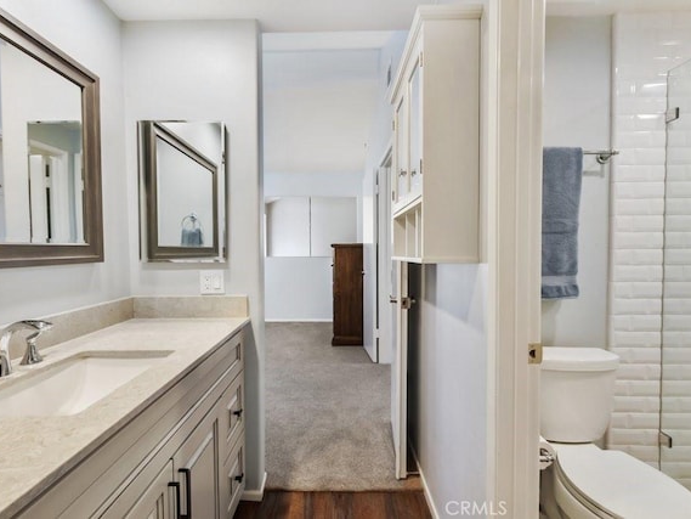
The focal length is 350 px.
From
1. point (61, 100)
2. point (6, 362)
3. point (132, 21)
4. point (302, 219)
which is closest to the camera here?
point (6, 362)

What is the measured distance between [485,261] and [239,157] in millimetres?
1297

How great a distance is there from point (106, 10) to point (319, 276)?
4.73m

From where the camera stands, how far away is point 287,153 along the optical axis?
5.05 m

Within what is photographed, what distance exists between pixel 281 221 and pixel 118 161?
14.4 ft

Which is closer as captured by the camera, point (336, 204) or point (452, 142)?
point (452, 142)

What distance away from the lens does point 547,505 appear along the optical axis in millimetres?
1445

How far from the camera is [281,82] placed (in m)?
3.30

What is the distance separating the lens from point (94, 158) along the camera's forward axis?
4.88ft

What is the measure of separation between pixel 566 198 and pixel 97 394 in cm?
203

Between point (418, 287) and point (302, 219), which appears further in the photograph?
point (302, 219)

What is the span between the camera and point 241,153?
5.84ft

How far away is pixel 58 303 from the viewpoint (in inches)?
51.7

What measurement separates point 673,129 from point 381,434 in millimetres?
2313

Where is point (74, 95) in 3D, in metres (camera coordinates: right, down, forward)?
(-1.10, -0.66, 1.40)

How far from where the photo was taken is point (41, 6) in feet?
4.10

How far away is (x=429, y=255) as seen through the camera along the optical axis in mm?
1108

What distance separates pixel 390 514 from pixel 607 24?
8.38 feet

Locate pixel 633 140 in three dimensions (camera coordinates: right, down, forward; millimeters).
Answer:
(1377, -571, 1755)

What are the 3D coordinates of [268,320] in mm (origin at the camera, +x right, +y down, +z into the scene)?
(-1321, 1041, 6041)

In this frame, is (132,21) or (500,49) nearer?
(500,49)

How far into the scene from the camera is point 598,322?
1.78 metres

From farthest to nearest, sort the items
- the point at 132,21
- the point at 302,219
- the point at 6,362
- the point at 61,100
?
1. the point at 302,219
2. the point at 132,21
3. the point at 61,100
4. the point at 6,362
